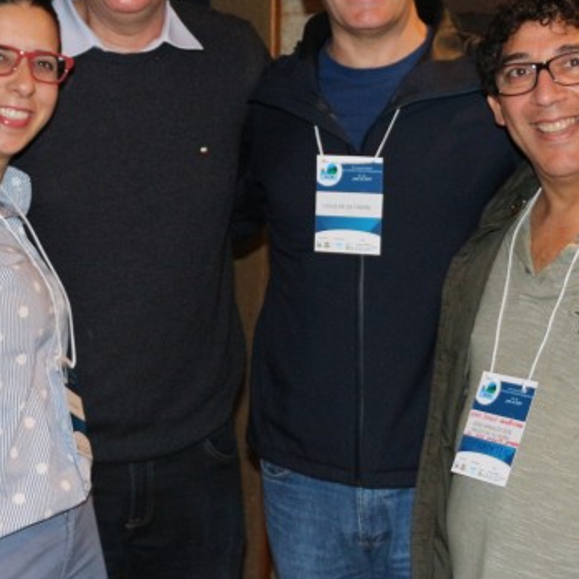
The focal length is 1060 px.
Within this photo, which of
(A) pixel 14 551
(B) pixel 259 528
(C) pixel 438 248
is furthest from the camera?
(B) pixel 259 528

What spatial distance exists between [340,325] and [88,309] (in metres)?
0.51

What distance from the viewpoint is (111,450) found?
223cm

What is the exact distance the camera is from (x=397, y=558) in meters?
2.20

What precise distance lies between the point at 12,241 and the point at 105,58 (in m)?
0.57

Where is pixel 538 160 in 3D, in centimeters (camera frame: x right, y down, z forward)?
(45, -23, 188)

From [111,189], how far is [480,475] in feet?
3.06

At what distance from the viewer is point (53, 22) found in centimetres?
197

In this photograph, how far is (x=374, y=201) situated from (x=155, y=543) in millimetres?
873

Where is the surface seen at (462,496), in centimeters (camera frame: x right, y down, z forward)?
(31, 37, 192)

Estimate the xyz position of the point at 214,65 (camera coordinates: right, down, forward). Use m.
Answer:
(-0.17, -0.50, 2.38)

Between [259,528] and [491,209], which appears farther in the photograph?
[259,528]

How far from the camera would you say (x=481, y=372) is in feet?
6.29

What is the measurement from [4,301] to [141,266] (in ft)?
1.58

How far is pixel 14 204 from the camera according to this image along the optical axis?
2013 mm

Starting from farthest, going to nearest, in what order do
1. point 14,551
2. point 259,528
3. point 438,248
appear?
point 259,528
point 438,248
point 14,551

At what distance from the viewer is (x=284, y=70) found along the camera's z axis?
233cm

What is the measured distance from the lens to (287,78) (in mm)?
2291

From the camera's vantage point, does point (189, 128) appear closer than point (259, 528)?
Yes

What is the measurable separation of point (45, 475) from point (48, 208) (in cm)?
58

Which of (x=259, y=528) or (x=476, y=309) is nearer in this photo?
(x=476, y=309)

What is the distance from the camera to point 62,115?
2.18m

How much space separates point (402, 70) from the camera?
2244 millimetres
